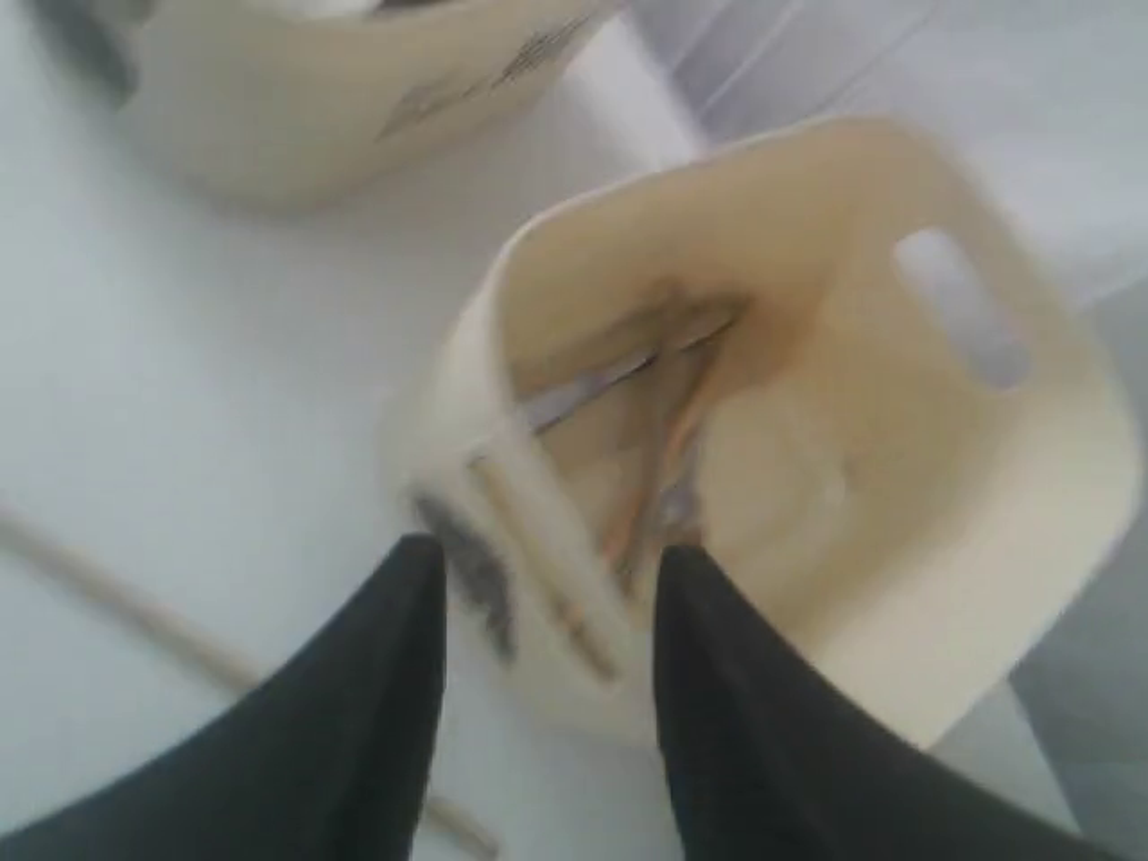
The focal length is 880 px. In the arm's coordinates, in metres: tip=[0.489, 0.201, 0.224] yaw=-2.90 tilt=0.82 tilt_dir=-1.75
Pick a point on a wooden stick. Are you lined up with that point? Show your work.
Wooden stick: at (644, 470)
Where the gripper would land, going straight down: (301, 695)
Offset right in the picture ≈ 0.135 m
Offset up in the picture ≈ 0.097 m
Picture right, in the arm's axes = (cos(yaw), sin(yaw)) = (cos(-2.90), sin(-2.90)) = (-0.971, -0.239)
Picture up, in the arm's axes = (-sin(yaw), cos(yaw)) = (0.239, -0.971)
Move = offset right * picture right + offset up * picture up = 0.135 * (-0.971, -0.239) + 0.097 * (0.239, -0.971) = (-0.108, -0.126) m
New position = tip + move = (0.489, 0.201) + (-0.108, -0.126) = (0.381, 0.075) m
Length of the move = sqrt((-0.108)^2 + (-0.126)^2) = 0.166 m
Lined up (within 0.02 m)? 0.166 >= 0.02, so no
